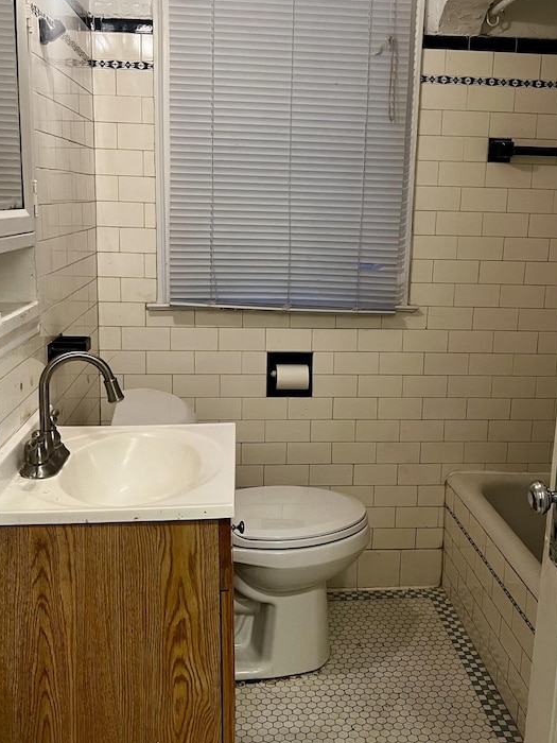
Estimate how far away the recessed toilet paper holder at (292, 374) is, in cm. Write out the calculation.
Opposite edges: (266, 374), (312, 374)
True size ≈ 16.9 cm
Apparent size = 312 - 266 = 46 px
Focal length ≈ 750 px
Depth = focal length · true size / apparent size = 750 · 16.9 / 46 = 275.5 cm
